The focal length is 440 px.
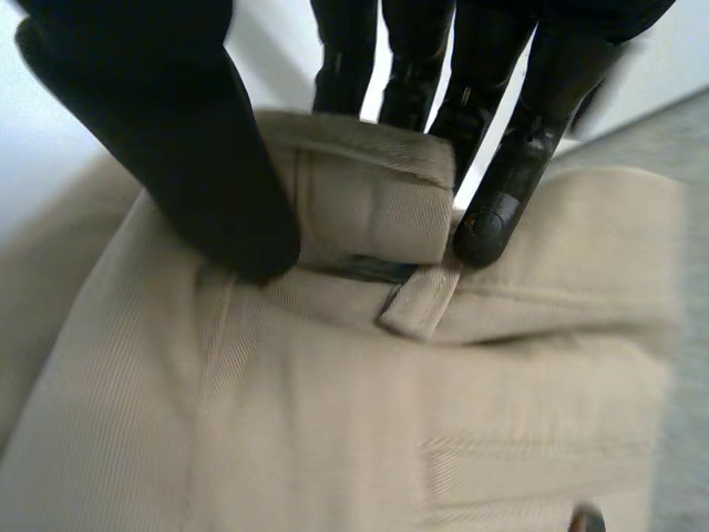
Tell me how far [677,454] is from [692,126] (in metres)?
0.50

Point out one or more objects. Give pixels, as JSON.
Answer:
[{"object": "shorts", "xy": [332, 422]}]

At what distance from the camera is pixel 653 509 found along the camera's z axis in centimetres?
48.0

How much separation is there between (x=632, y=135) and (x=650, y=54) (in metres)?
0.13

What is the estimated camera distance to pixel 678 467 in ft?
1.59

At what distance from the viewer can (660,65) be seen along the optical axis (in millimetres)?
670

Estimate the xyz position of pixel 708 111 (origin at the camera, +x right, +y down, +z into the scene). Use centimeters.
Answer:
(55.9, -23.6, 67.6)

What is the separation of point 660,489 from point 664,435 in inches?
2.36

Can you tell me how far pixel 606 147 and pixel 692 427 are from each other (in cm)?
47.4

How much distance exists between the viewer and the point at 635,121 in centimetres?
74.0

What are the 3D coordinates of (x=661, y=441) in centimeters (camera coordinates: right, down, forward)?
(36.4, 21.0, 50.5)

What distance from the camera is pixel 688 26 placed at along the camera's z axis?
63.0 centimetres

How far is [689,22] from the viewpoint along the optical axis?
62.7 cm

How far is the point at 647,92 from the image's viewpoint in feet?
2.30

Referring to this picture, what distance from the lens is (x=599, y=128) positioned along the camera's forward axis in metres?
0.75
